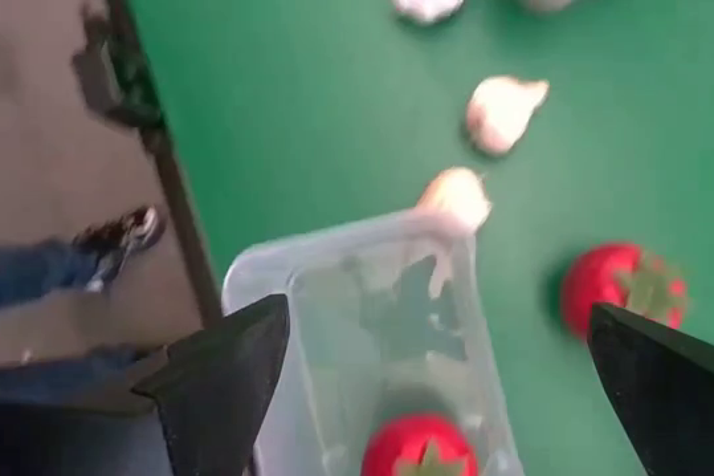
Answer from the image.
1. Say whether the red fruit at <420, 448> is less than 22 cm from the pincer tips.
yep
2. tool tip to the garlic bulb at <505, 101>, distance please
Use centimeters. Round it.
21 cm
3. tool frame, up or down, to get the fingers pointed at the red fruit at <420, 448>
down
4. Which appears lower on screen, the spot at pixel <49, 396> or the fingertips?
the spot at pixel <49, 396>
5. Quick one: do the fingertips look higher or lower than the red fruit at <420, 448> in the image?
higher
